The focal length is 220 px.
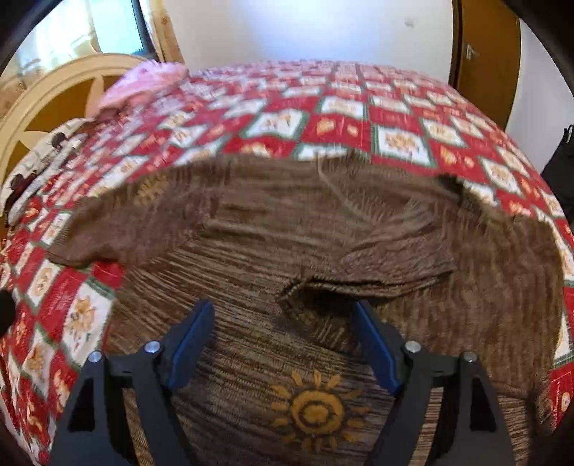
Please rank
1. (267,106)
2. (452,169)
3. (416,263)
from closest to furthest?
(416,263)
(452,169)
(267,106)

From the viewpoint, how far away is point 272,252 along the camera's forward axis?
147 millimetres

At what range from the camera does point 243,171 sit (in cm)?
19.9

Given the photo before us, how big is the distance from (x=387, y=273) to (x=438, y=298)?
42 mm

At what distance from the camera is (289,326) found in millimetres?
117

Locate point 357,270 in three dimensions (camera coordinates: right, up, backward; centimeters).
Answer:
(4.8, -1.7, -13.1)

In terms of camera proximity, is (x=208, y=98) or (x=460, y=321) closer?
(x=460, y=321)

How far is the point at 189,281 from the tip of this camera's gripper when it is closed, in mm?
66

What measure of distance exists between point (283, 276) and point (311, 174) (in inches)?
4.03

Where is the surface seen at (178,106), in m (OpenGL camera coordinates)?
(-0.297, 0.398, -0.498)

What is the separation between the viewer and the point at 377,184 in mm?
182

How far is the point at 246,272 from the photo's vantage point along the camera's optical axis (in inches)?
5.57

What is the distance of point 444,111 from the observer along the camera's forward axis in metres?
0.348

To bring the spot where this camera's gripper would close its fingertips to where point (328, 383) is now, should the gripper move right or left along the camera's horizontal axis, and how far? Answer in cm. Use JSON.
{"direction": "right", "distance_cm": 2.4}

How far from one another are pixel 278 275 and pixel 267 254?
0.71 inches

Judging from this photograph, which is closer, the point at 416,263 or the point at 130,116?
the point at 416,263

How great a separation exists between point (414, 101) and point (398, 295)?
20.45 inches

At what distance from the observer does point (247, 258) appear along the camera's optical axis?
14.8 centimetres

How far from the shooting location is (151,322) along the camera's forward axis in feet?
0.415

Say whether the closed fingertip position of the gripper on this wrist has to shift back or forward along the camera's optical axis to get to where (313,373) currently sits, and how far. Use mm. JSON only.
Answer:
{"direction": "back", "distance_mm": 29}

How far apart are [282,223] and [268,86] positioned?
515 mm

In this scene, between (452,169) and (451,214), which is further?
(452,169)

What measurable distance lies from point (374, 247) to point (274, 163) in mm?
123

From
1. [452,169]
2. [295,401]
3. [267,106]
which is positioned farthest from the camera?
[267,106]

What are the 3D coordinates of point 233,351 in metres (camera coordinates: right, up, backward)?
(-0.027, -0.061, -0.112)

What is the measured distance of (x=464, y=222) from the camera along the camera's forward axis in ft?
0.483

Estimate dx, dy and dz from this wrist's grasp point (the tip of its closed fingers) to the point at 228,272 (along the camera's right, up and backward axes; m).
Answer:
(-0.036, 0.017, -0.014)
